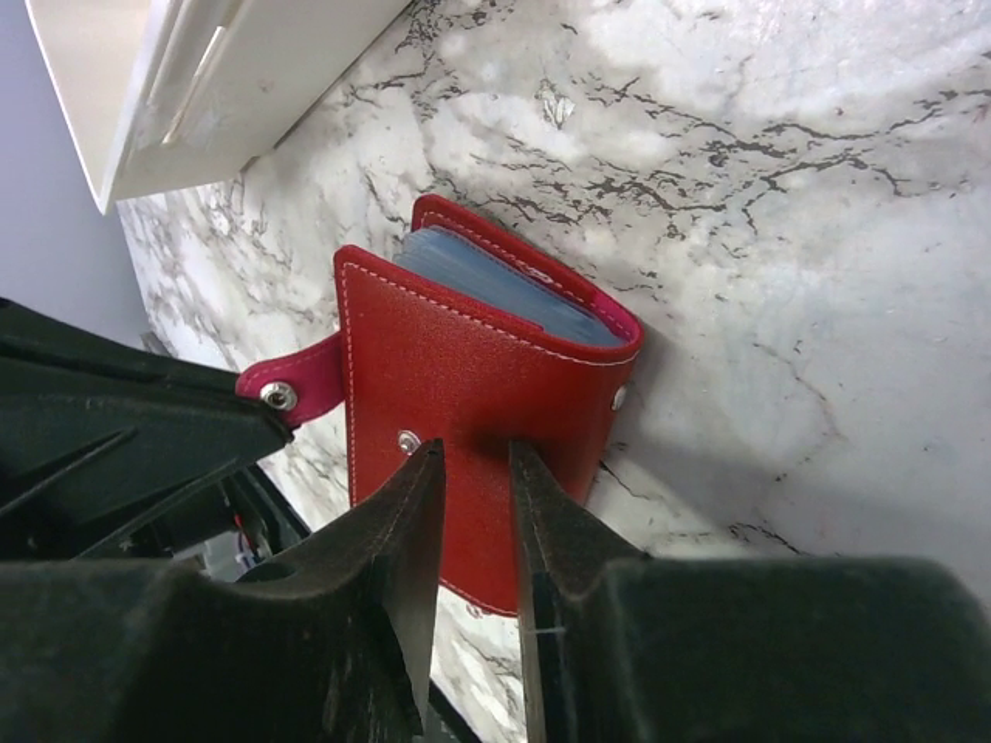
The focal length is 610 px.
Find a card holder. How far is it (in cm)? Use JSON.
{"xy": [428, 362], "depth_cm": 14.9}
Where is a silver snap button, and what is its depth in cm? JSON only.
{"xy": [276, 395], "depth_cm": 16.3}
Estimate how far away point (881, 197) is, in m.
0.091
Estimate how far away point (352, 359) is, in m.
0.164
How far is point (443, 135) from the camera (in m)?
0.168
